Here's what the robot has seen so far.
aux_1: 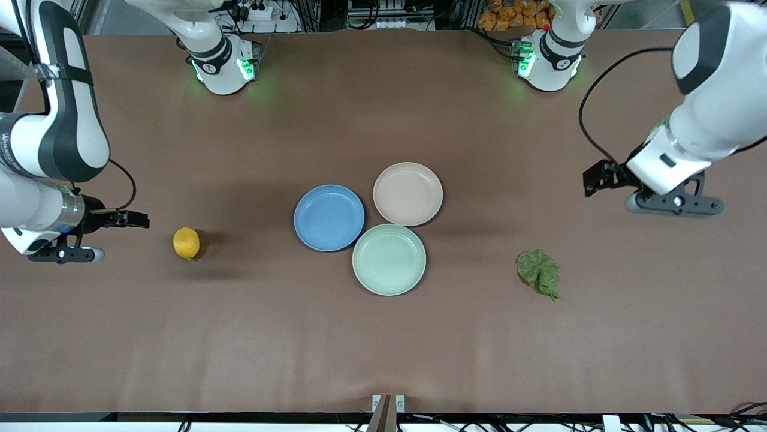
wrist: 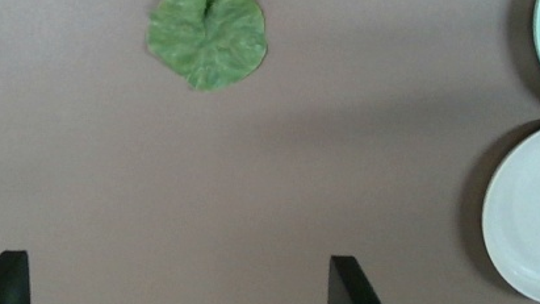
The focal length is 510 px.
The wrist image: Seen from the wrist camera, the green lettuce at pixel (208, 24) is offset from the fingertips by 0.6 centimeters to the right.
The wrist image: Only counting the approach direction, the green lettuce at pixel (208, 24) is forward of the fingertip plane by 33.3 centimeters.
